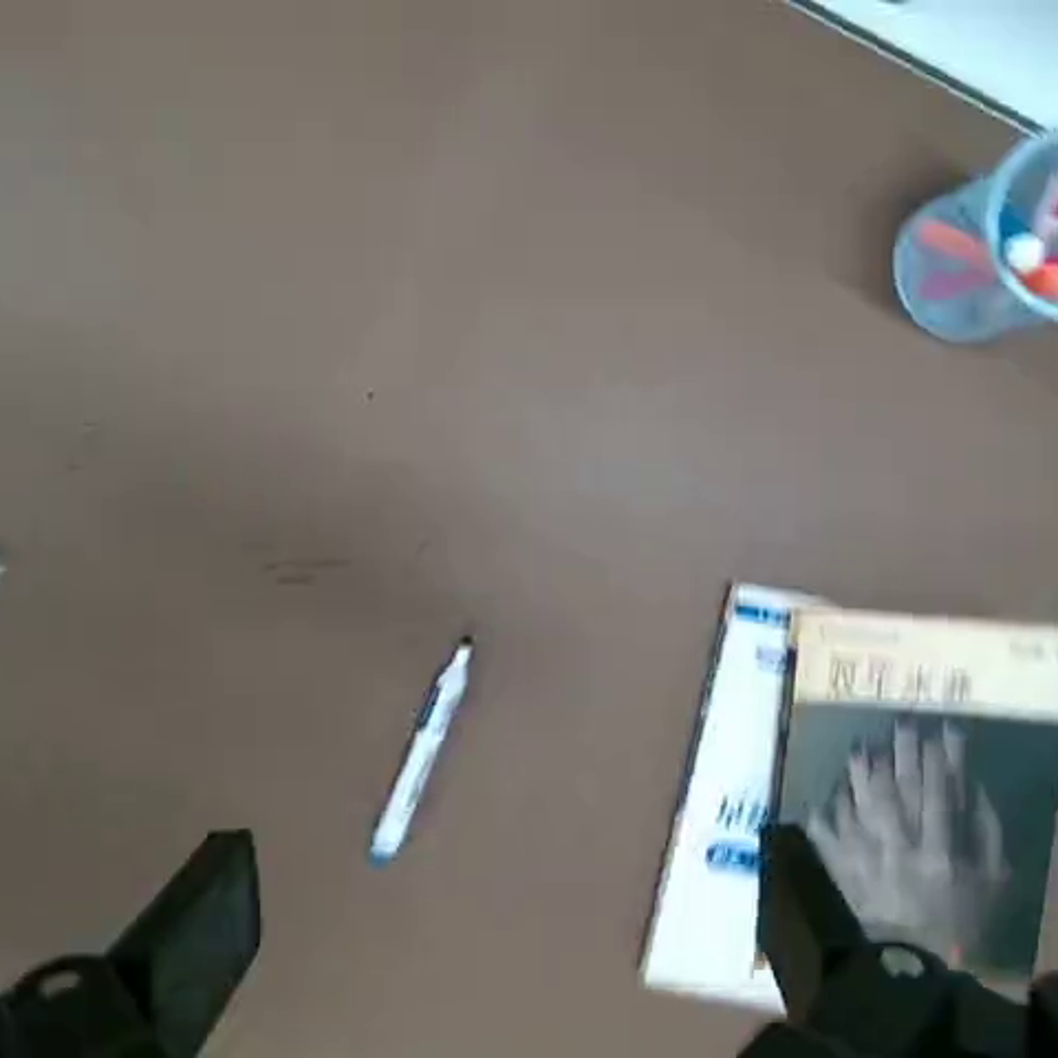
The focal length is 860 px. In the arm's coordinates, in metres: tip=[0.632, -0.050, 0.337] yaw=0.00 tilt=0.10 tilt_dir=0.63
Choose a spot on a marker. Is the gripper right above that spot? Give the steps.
Marker: at (450, 684)
Going straight down, the gripper lands at: (501, 597)
Offset right in the image: about -0.029 m
Offset up in the image: about -0.048 m
Image right, in the arm's axes = (cos(yaw), sin(yaw)) = (cos(0.00), sin(0.00)) = (1.000, 0.000)
Image up, in the arm's axes = (-sin(yaw), cos(yaw)) = (0.000, 1.000)
Move = offset right * image right + offset up * image up = -0.029 * (1.000, 0.000) + (-0.048) * (0.000, 1.000) = (-0.029, -0.048) m
New position = tip + move = (0.632, -0.050) + (-0.029, -0.048) = (0.603, -0.098) m
Length of the move = sqrt((-0.029)^2 + (-0.048)^2) = 0.056 m
Lined up (within 0.02 m)? 0.056 >= 0.02, so no
